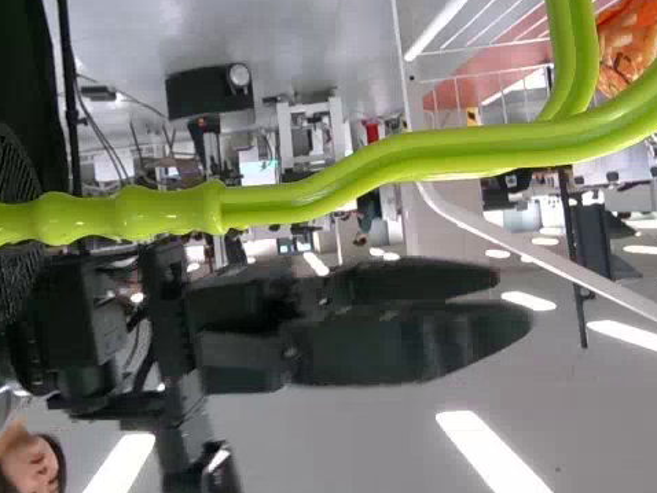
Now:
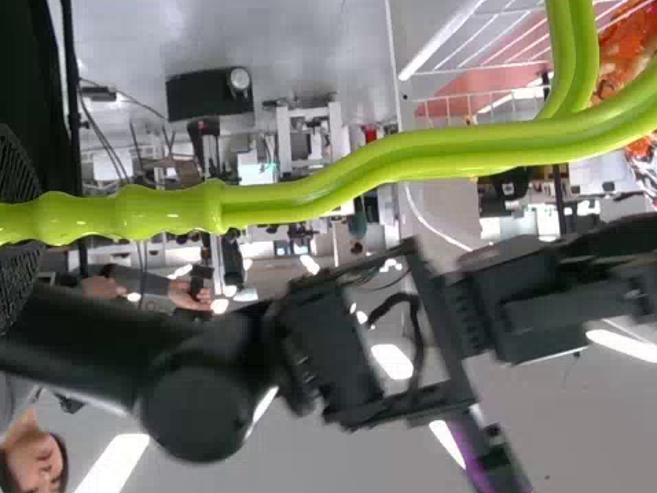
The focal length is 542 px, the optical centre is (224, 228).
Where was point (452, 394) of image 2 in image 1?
moved
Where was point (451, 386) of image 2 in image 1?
moved
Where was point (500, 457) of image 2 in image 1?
moved
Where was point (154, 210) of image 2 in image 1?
moved
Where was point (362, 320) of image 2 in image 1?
moved
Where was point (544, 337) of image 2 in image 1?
moved
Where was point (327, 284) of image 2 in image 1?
moved
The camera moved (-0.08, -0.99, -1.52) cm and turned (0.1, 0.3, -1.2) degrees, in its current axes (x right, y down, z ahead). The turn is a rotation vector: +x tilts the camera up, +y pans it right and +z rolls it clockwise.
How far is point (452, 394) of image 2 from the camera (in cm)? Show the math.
In image 1: it moved, so can't triangulate
Depth by eye ≈ 29.7 cm
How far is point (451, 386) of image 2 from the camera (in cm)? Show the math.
In image 1: it moved, so can't triangulate
Depth by eye ≈ 29.7 cm
